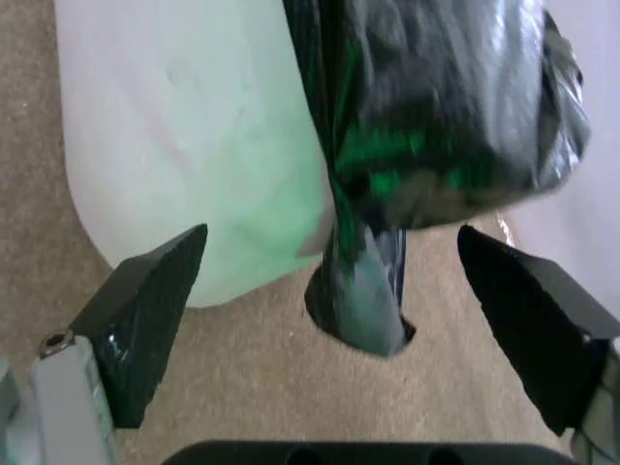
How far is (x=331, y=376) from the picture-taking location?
372 mm

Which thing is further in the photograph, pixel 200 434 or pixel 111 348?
pixel 200 434

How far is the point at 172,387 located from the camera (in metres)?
0.267

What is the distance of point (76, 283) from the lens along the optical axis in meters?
0.242

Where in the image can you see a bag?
[436,96]

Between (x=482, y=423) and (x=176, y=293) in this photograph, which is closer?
(x=176, y=293)

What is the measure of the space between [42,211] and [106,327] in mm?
234

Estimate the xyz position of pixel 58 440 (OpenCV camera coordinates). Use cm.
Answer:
(-4.6, 2.9, 5.7)

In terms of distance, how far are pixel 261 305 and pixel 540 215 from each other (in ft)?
2.334

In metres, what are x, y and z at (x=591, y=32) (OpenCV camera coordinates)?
(0.579, -0.306, 0.626)

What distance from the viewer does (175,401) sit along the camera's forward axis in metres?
0.266

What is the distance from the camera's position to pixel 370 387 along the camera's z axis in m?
0.405

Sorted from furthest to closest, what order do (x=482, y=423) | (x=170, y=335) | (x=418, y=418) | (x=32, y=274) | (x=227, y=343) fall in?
(x=482, y=423) → (x=418, y=418) → (x=227, y=343) → (x=32, y=274) → (x=170, y=335)

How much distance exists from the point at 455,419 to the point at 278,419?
33.3 cm

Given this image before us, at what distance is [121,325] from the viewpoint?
7.4cm

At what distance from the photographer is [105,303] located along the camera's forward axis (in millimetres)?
78

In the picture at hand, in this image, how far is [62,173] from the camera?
0.253 metres

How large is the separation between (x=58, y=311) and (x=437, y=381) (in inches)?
19.38
